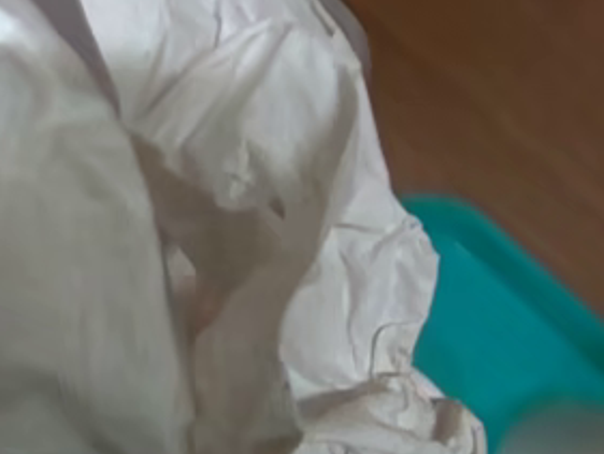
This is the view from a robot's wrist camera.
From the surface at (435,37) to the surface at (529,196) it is 99 millimetres.
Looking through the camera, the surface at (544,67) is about 408 millimetres away.
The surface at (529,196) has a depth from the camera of 388 millimetres.
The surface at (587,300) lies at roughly 383 millimetres from the camera.
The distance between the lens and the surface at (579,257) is 387 millimetres.
